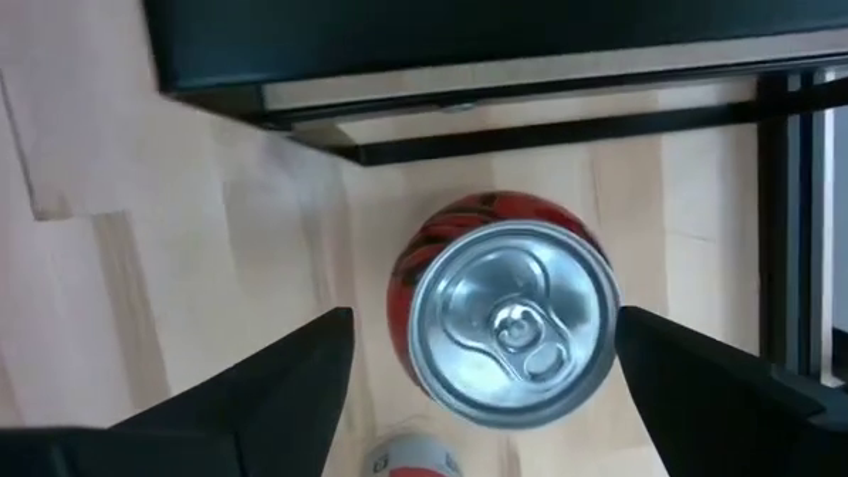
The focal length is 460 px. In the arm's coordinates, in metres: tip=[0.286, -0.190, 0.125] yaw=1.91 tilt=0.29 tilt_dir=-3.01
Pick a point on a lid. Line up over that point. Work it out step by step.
Lid: pixel (516, 298)
Going straight down, the gripper lands at: (492, 324)
Error right in the image ≈ 0.005 m
Error up in the image ≈ 0.007 m
Image right, in the arm's axes = (cos(yaw), sin(yaw)) = (cos(1.91), sin(1.91)) = (-0.333, 0.943)
Image up, in the arm's axes = (-sin(yaw), cos(yaw)) = (-0.943, -0.333)
Move = error right × image right + error up × image up = 0.005 × (-0.333, 0.943) + 0.007 × (-0.943, -0.333) = (-0.008, 0.002) m
Target = tip + move = (0.286, -0.190) + (-0.008, 0.002) = (0.278, -0.188) m
Distance to move = √((-0.008)² + 0.002²) = 0.008 m
Lined up before moving (within 0.02 m)? 0.008 < 0.02, so yes
